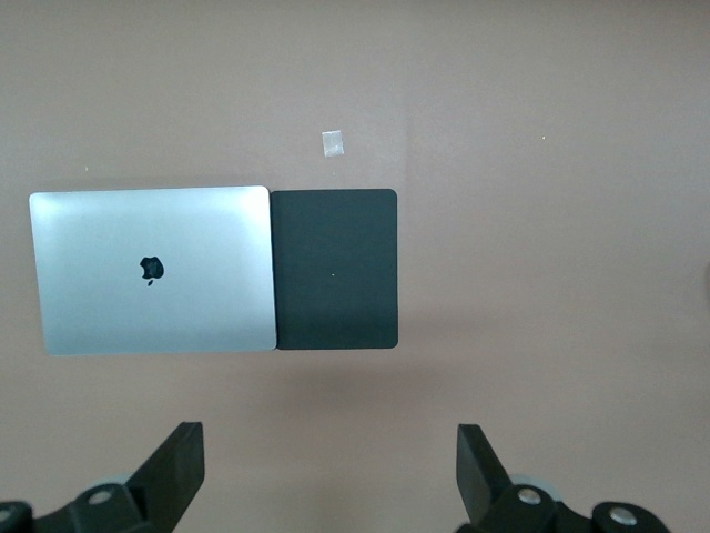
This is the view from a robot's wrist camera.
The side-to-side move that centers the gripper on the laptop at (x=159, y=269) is 9.3 in left.
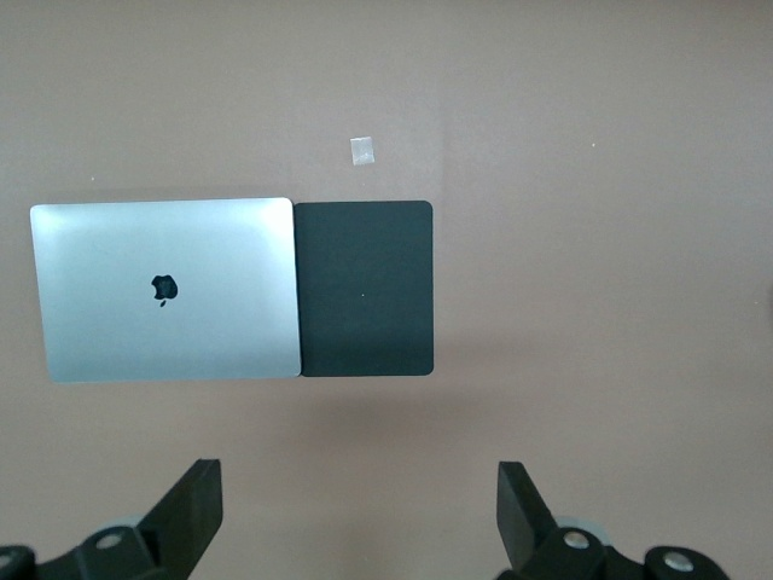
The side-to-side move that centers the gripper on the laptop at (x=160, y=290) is 9.8 in left.
